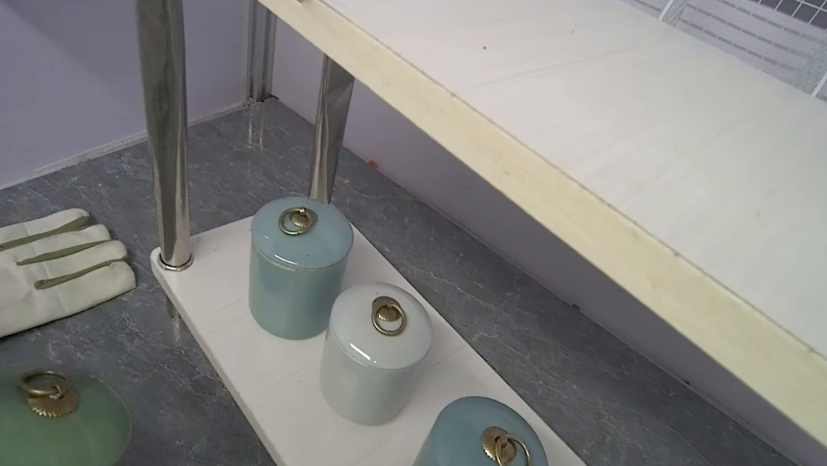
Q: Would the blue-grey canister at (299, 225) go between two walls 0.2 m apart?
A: Yep.
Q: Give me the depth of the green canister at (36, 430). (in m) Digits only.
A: 0.236
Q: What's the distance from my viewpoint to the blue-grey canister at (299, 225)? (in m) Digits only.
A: 0.382
